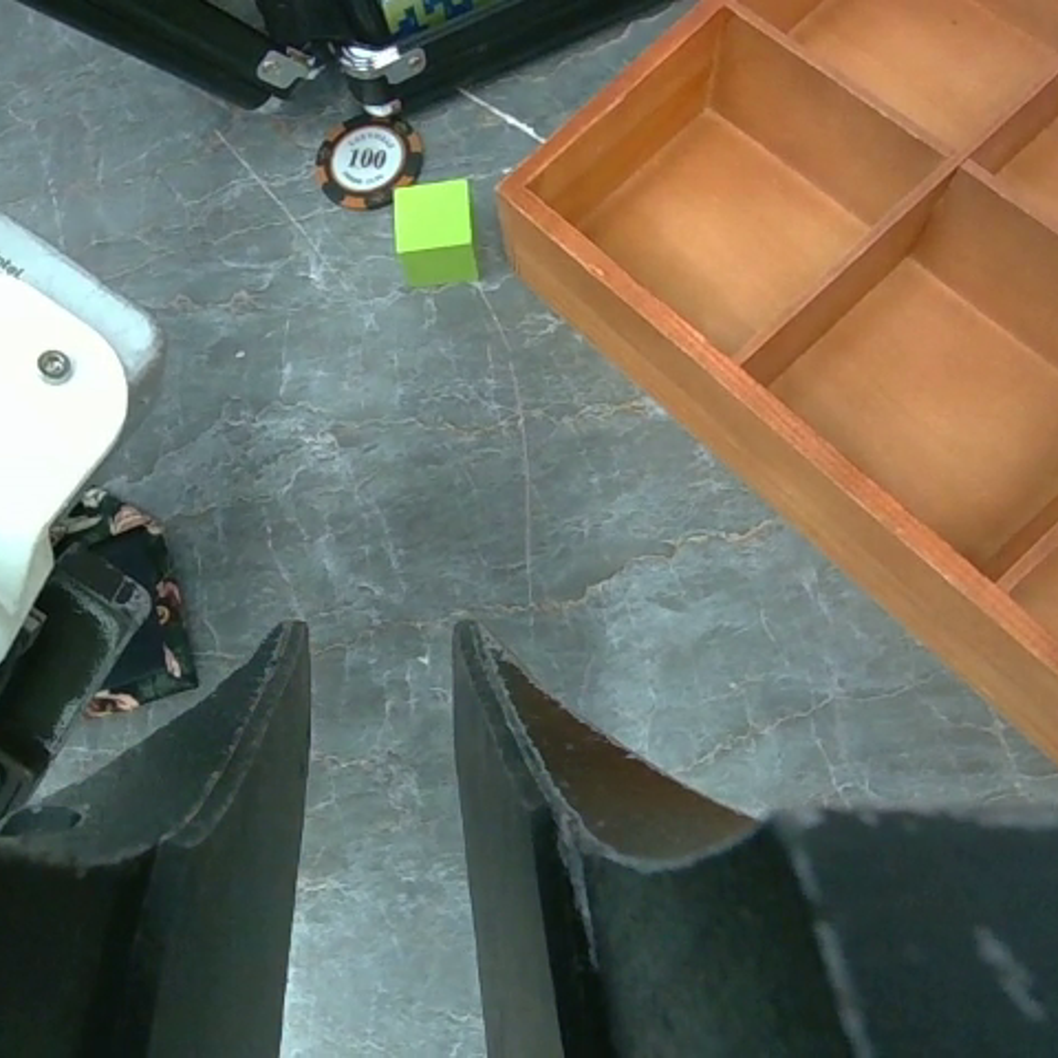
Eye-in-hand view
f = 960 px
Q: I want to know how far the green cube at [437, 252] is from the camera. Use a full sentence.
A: The estimated depth of the green cube at [437, 252] from the camera is 31.1 centimeters.
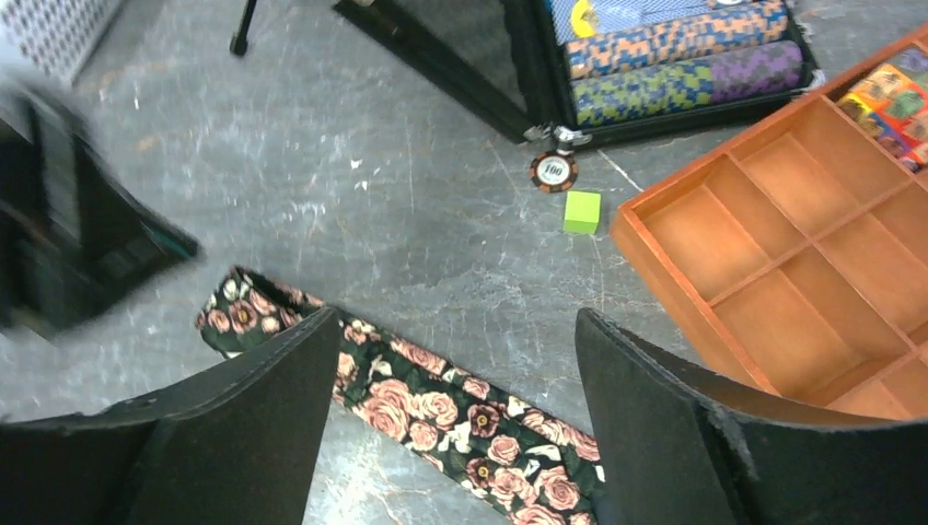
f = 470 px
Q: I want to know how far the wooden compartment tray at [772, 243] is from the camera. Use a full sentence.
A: The estimated depth of the wooden compartment tray at [772, 243] from the camera is 34.2 centimeters.
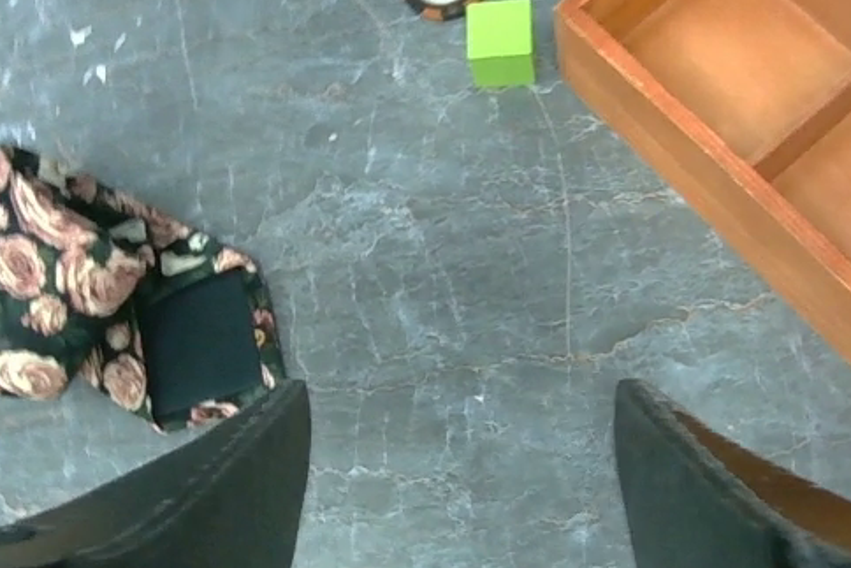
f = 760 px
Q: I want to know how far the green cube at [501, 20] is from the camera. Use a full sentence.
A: The estimated depth of the green cube at [501, 20] from the camera is 29.7 centimeters.
